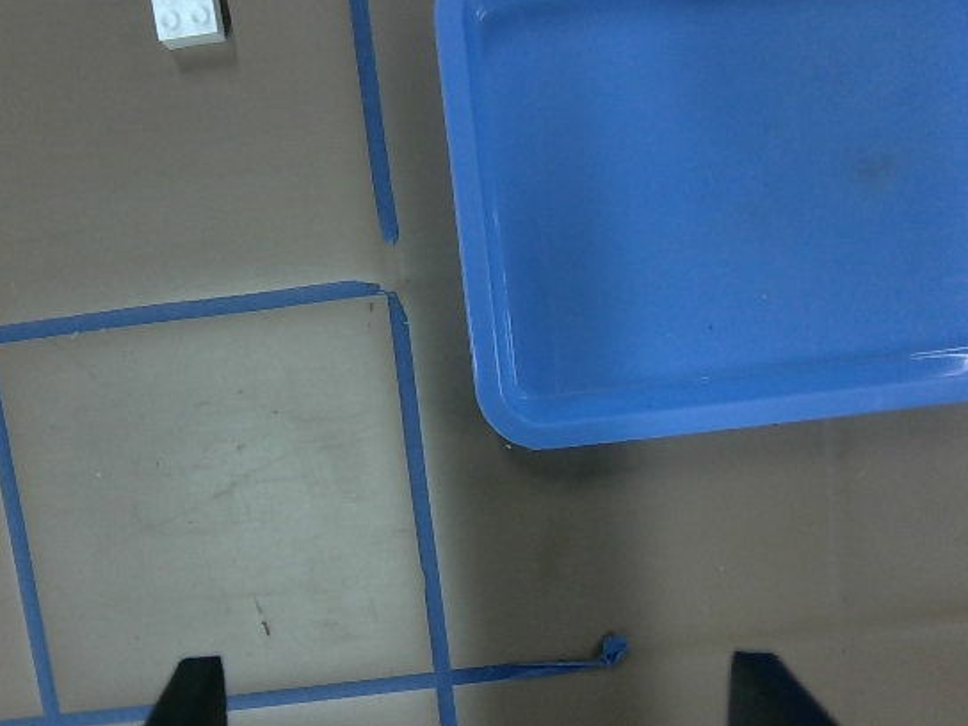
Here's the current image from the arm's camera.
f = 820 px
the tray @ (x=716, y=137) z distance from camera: 0.456m
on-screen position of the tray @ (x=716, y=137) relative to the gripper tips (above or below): above
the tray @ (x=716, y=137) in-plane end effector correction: 0.153m right and 0.153m up
